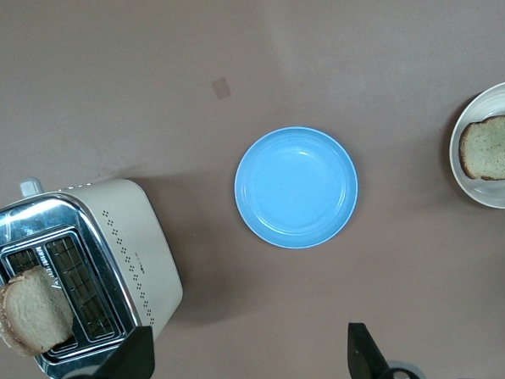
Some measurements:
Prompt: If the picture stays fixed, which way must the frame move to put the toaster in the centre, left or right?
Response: Left.

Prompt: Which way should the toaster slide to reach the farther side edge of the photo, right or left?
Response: Right.

